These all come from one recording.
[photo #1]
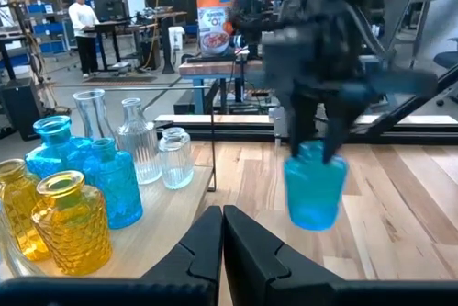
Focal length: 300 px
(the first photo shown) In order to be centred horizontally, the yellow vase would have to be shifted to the right.
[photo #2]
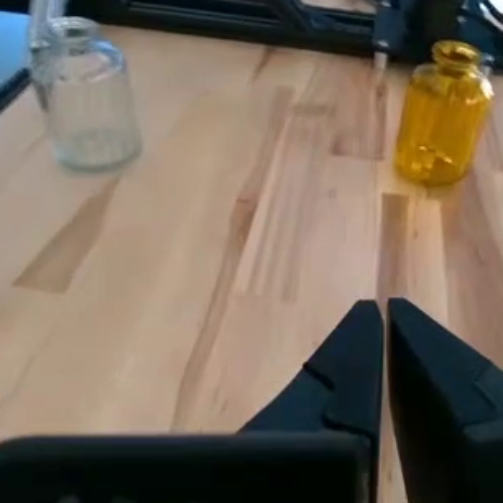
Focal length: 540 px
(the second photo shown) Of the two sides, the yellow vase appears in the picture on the right.
